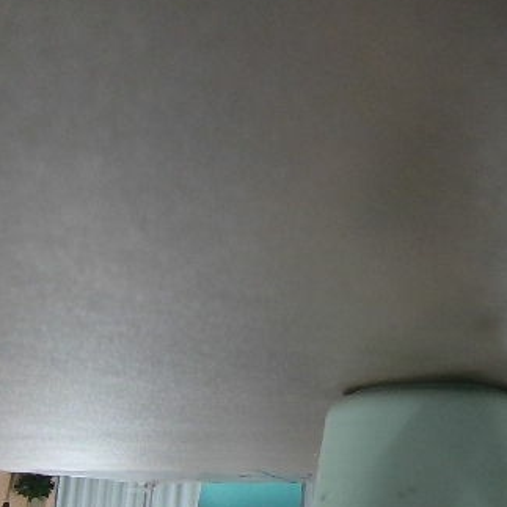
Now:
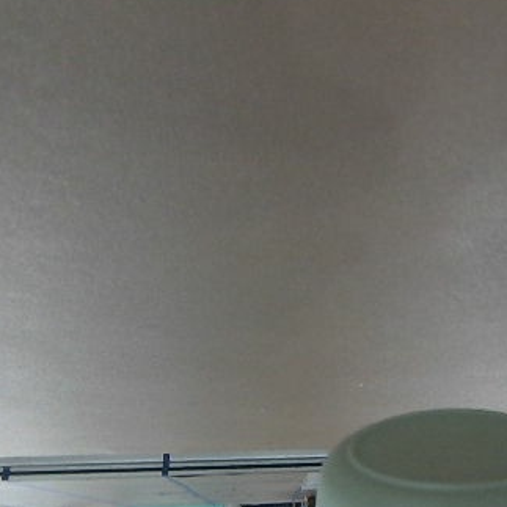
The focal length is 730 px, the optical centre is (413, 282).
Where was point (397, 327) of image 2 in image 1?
hidden
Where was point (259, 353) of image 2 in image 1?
[304, 427]
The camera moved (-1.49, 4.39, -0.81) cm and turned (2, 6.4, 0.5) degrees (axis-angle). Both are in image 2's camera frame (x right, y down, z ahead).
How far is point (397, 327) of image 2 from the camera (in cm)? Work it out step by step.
Same point in image 1: hidden, so can't triangulate
Estimated depth ≈ 28.6 cm
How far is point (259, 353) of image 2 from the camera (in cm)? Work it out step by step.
Same point in image 1: (304, 427)
Lens distortion: small
With the camera's turn undone = (304, 427) rotated by (-2, -6.4, -0.5) degrees = (219, 459)
Shift in y = 459 - 353 = 106 px
Pixels from centre = 459 - 282 = 177 px
Depth = (focal length · move down - pixels from centre · move ahead) / shift = (730 · 4.39 - 177 · (-0.81)) / 106 = (3204.7 - (-143.37)) / 106 = 3348.07 / 106 = 31.6 cm
